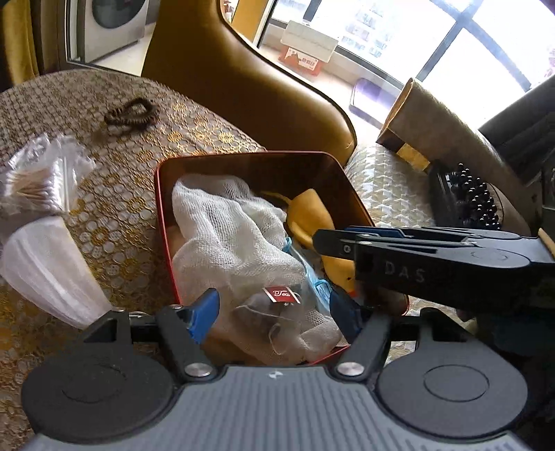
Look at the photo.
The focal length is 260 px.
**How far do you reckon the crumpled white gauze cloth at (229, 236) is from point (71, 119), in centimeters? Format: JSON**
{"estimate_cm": 29.6}

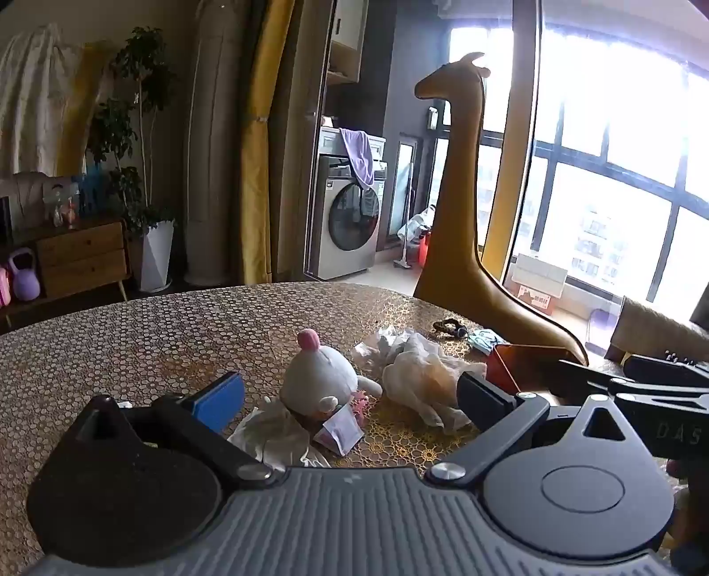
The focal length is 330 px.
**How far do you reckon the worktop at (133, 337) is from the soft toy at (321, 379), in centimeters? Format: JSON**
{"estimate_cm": 37.9}

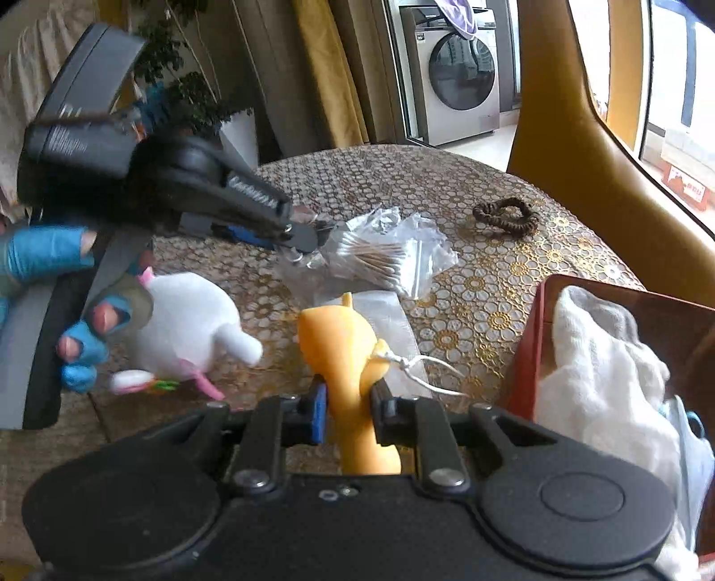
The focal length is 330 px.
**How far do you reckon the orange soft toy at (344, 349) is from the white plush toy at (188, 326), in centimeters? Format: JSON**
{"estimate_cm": 14.0}

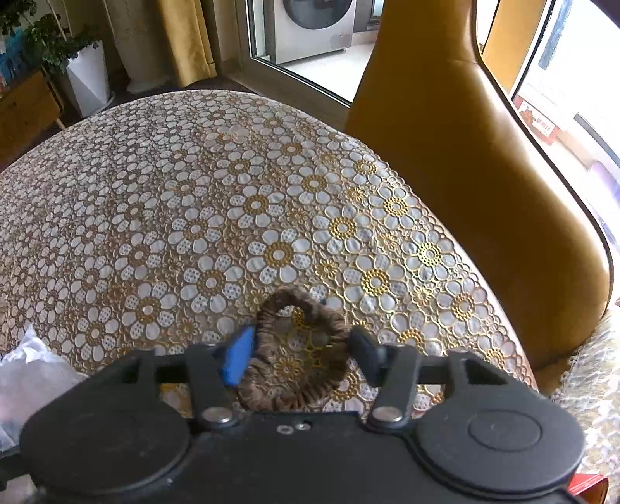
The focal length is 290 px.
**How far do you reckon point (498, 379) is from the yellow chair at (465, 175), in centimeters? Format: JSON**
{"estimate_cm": 38.8}

